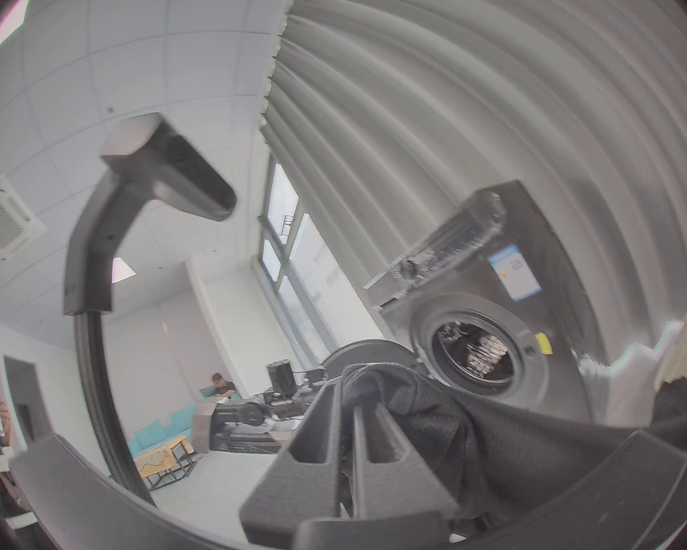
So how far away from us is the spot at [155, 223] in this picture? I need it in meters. 2.09 m.
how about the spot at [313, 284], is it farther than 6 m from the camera No
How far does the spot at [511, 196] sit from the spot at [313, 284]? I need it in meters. 2.68 m or so.
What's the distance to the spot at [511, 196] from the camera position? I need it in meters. Roughly 0.45 m.
